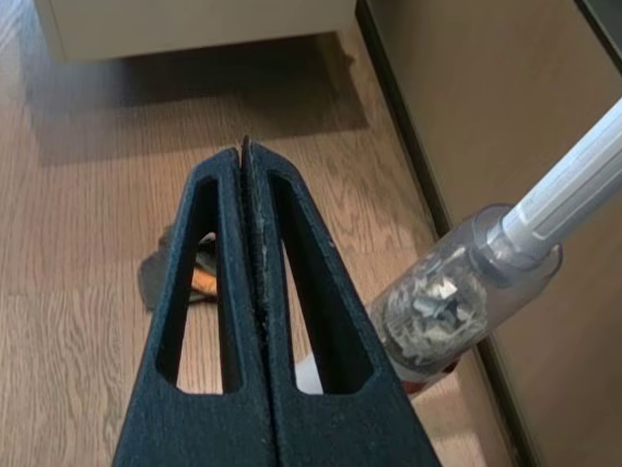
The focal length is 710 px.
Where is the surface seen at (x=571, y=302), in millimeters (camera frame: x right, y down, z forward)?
(196, 52, 587)

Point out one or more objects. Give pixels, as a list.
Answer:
- cloth (199, 276)

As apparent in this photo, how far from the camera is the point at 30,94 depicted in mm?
927

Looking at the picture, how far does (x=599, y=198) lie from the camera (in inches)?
16.35

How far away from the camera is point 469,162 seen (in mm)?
736

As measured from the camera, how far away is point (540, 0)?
570 millimetres

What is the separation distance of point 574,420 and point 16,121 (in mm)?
738

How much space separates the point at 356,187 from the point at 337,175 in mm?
30

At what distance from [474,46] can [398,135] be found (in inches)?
10.40

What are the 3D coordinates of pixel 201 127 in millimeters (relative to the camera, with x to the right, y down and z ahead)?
(-150, -143, 922)

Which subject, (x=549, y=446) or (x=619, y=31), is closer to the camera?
(x=619, y=31)

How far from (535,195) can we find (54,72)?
74.9cm

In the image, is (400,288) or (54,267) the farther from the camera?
(54,267)

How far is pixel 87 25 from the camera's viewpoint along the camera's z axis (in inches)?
30.52

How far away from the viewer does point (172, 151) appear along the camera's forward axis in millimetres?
894

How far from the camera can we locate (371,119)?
95.7 cm

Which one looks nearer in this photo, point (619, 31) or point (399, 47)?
point (619, 31)

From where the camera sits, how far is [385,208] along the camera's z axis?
87.9cm
